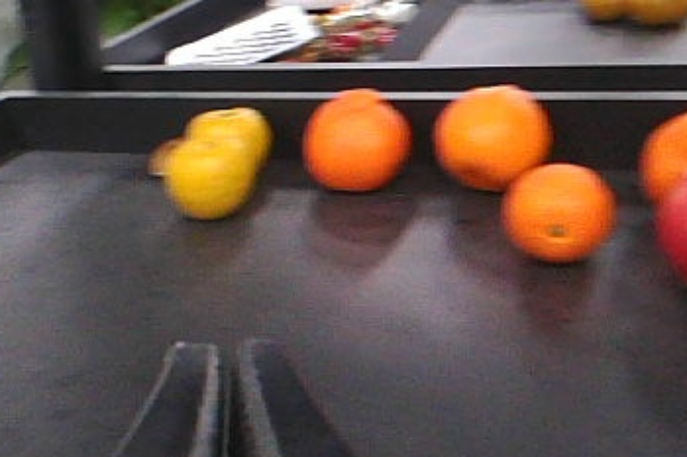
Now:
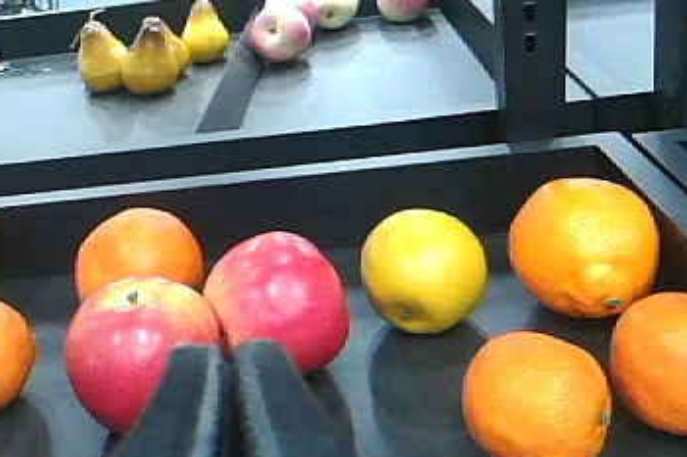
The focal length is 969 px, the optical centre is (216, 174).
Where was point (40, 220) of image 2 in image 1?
[593, 115]
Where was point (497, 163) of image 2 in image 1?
out of view
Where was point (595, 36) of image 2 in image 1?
out of view
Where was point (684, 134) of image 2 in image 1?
out of view
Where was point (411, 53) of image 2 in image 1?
out of view
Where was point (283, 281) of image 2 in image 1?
out of view
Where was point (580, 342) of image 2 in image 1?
out of view
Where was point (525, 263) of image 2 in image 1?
out of view
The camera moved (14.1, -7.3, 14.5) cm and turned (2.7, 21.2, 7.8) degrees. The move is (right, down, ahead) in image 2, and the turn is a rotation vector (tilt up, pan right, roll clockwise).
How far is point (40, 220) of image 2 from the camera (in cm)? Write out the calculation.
In image 1: (593, 115)
Lens distortion: small
Without the rotation = (593, 115) rotated by (-2.7, -21.2, -7.8) degrees = (210, 140)
Parallax in x = 210 - 40 = 170 px
Pixels from centre = 210 - 216 = -6 px
Depth = (focal length * move right - pixels from centre * move ahead) / parallax = (969 * 14.1 - (-6) * 14.5) / 170 = (13662.9 - (-87)) / 170 = 13749.9 / 170 = 80.9 cm
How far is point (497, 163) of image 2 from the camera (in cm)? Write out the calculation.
In image 1: out of view, so can't triangulate
Estimated depth ~ 78.0 cm
